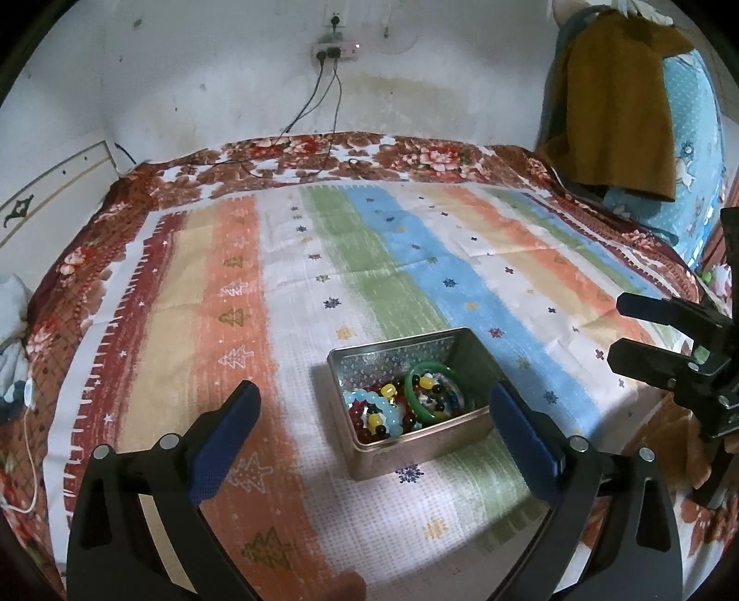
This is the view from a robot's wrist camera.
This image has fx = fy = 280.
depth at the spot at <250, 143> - 89.1 cm
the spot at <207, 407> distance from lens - 23.2 cm
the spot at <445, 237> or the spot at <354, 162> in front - the spot at <445, 237>
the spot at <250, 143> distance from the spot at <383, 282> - 89.8 cm
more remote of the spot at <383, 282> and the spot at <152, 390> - the spot at <383, 282>
